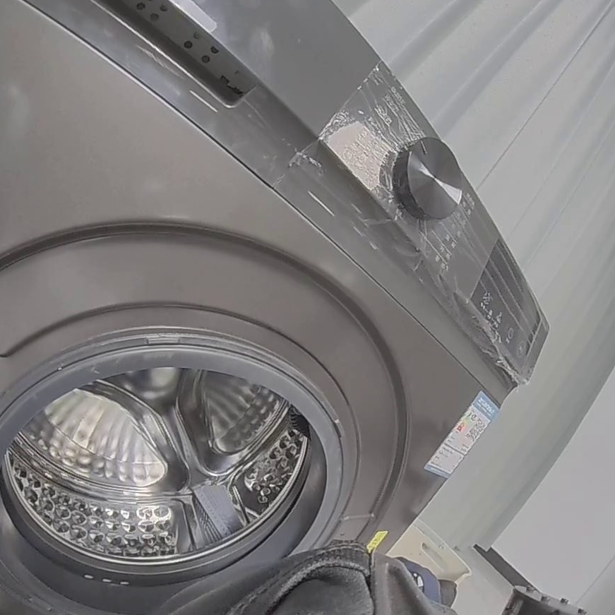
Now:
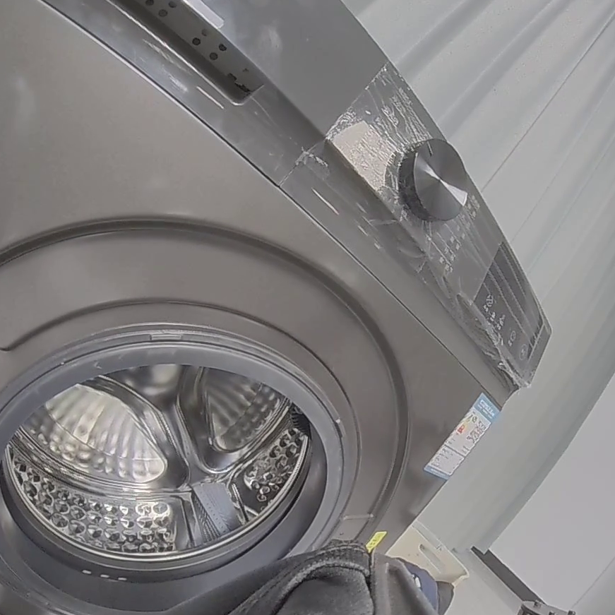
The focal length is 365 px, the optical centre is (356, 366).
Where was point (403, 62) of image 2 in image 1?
[396, 61]
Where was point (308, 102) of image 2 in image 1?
[300, 103]
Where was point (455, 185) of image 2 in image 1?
[450, 183]
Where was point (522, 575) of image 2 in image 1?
[524, 571]
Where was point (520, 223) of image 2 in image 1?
[516, 220]
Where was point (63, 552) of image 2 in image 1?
[65, 557]
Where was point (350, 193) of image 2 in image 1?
[344, 193]
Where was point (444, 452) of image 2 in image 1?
[444, 450]
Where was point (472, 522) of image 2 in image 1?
[473, 520]
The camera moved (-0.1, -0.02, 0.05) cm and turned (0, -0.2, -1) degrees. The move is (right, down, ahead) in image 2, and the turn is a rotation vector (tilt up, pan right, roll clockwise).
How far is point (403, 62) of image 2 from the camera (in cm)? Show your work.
Same point in image 1: (396, 61)
Lens distortion: too large to triangulate
Estimated depth ≈ 72.1 cm
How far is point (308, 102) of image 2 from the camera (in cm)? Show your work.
Same point in image 1: (300, 103)
Lens distortion: too large to triangulate
Estimated depth ≈ 18.3 cm
